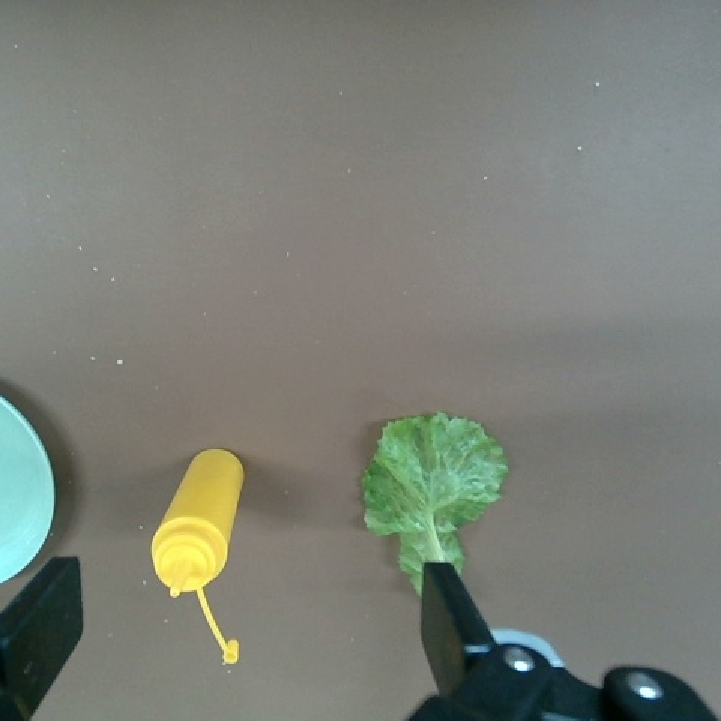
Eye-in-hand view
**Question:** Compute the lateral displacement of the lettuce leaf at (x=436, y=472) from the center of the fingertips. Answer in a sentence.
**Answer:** Taken left-right from the claw, the lettuce leaf at (x=436, y=472) is located 5.0 inches right.

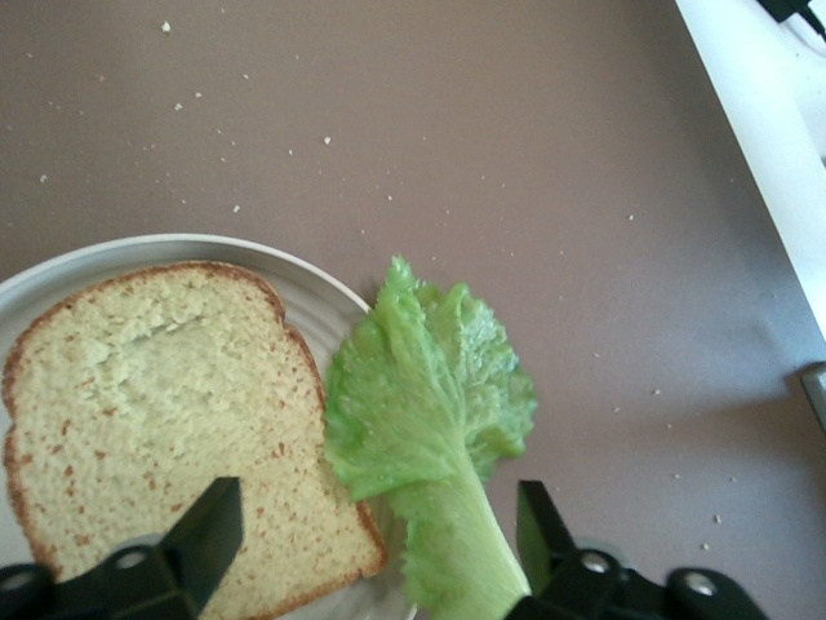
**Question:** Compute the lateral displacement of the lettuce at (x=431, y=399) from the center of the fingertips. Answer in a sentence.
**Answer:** Taken left-right from the claw, the lettuce at (x=431, y=399) is located 0.7 inches right.

